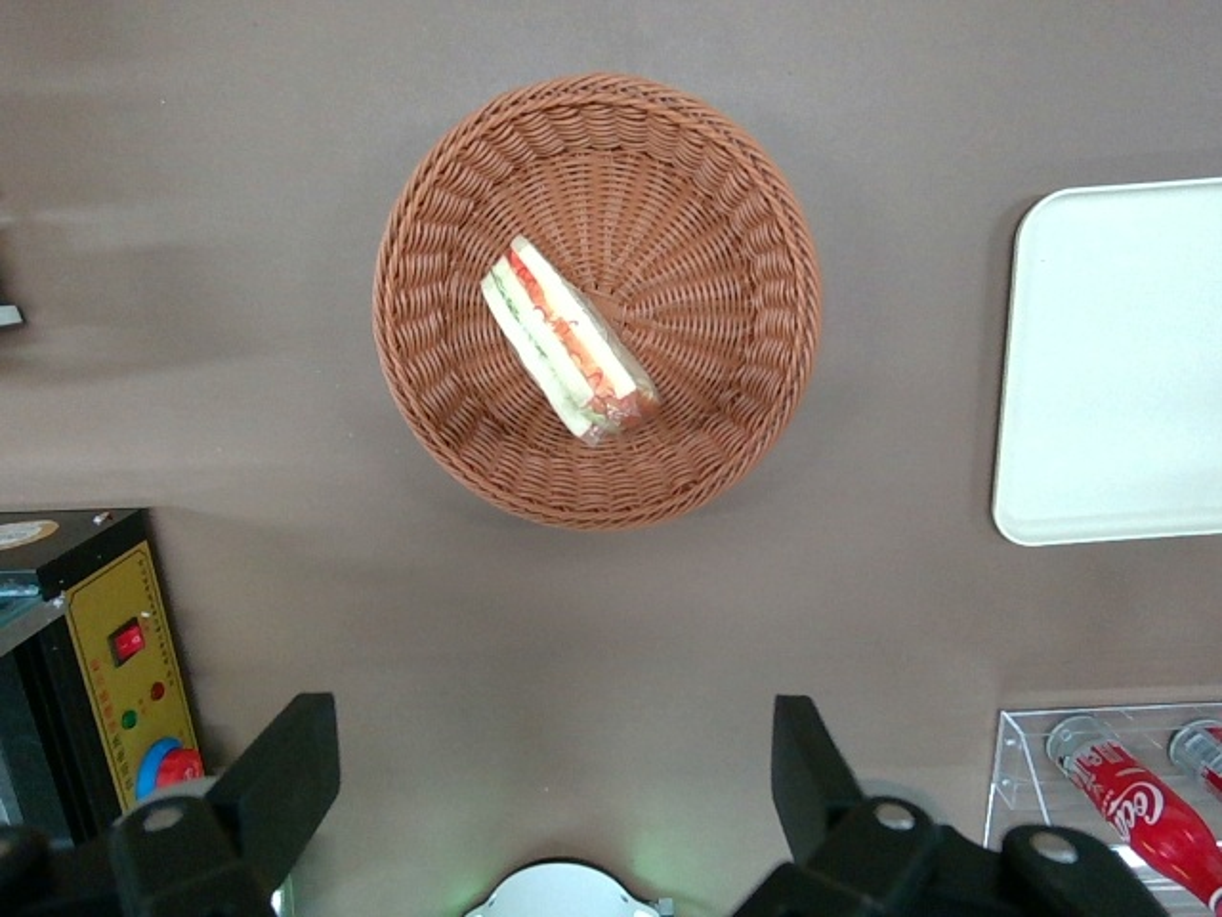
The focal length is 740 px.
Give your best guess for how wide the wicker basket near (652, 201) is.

28.8 cm

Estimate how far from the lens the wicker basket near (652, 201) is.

50.0 cm

